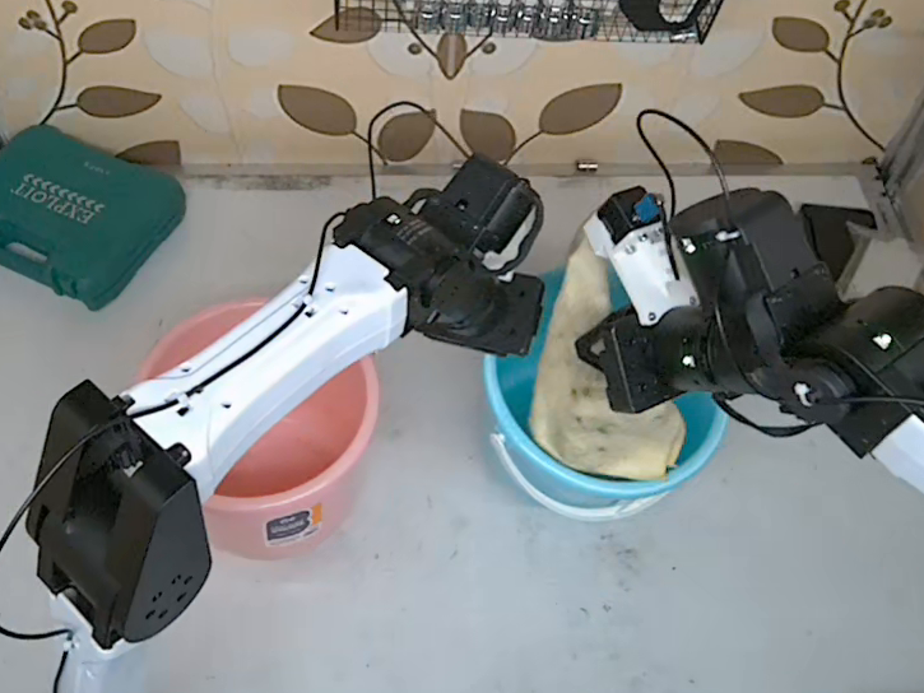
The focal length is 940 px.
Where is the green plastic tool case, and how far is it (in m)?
(84, 215), 1.109 m
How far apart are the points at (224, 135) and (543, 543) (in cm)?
65.0
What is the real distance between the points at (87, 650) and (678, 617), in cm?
56.7
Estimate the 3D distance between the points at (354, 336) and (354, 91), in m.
0.66
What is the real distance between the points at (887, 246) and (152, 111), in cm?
88.8
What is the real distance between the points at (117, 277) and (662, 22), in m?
0.65
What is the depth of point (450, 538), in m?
0.92
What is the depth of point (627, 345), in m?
0.64
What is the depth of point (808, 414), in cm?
50.0
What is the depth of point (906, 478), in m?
0.49
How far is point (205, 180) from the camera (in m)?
1.22
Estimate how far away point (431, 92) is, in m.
1.18
